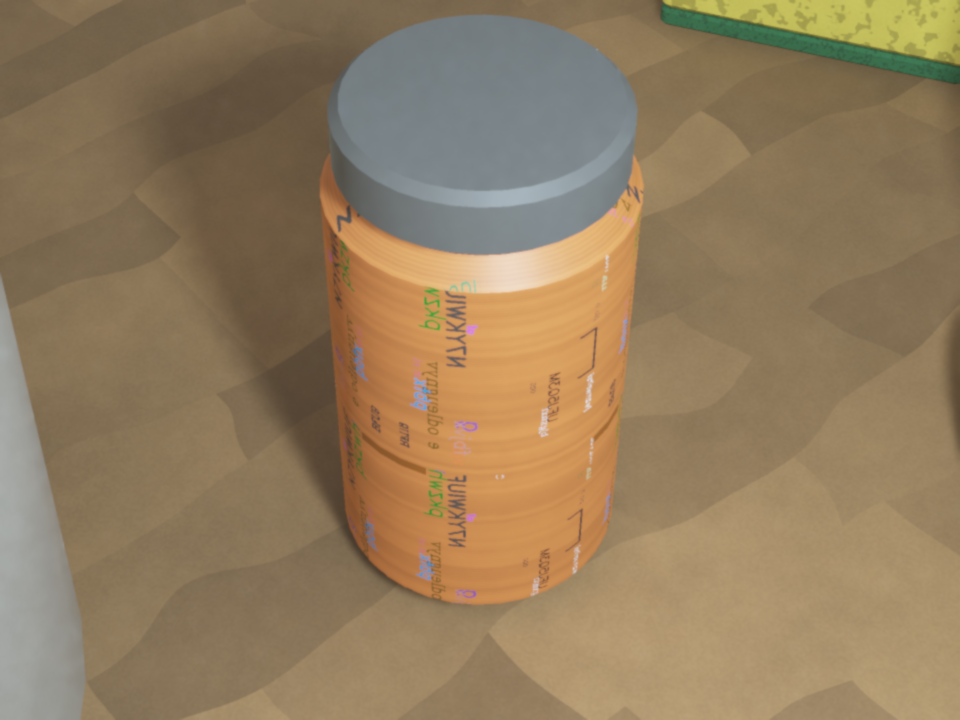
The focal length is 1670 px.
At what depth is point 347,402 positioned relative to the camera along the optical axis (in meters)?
0.343

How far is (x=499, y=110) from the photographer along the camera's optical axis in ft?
0.995

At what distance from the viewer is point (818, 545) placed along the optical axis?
386 millimetres

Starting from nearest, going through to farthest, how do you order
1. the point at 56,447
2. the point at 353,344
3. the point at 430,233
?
the point at 430,233 → the point at 353,344 → the point at 56,447

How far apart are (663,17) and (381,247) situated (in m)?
0.255

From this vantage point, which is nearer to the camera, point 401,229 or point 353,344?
point 401,229

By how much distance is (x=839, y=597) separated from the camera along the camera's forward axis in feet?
1.233

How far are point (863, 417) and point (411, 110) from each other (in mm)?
166

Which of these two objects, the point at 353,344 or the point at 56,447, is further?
the point at 56,447

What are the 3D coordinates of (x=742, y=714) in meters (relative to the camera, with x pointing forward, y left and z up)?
(0.354, -0.056, -0.075)

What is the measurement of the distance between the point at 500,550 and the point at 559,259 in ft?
0.259

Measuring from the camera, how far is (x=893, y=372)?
425 millimetres

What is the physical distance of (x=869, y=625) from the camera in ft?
1.216

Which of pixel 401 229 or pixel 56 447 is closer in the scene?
pixel 401 229

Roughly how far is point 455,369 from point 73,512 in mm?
124

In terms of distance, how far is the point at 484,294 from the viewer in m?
0.299

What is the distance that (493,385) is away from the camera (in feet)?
1.038

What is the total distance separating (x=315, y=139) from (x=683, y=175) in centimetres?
10.8

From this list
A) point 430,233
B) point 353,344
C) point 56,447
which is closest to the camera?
point 430,233

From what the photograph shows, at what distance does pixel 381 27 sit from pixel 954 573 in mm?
256

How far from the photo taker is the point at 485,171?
0.955 ft

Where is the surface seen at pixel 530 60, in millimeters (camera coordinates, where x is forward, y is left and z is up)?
(314, -10, 56)

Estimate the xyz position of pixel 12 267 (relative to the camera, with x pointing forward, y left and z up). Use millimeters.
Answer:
(450, 126, 25)
